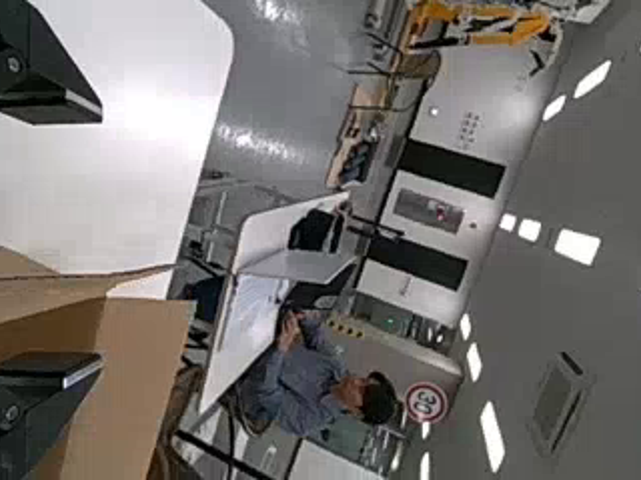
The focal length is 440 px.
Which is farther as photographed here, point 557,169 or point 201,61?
point 557,169

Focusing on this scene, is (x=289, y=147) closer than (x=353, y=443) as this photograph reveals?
Yes

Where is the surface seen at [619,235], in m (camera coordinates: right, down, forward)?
(2.657, -0.046, 4.004)

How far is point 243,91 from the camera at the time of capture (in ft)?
8.26

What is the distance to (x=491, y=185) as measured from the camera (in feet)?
30.83

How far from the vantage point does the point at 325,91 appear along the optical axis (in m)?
3.73

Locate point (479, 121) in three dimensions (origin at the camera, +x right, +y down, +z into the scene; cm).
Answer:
(326.6, -246.7, 912.6)

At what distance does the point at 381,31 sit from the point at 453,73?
5.03 metres

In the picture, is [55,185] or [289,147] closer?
[55,185]

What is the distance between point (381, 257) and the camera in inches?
389.36

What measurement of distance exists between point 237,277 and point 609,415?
3.28 meters

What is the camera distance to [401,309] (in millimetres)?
9811

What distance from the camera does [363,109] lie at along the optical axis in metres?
4.58

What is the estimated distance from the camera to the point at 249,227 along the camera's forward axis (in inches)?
43.48

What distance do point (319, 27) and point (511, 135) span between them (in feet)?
23.37

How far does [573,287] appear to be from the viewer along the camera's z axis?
457.6 centimetres

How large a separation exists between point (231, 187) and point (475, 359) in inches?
256.18
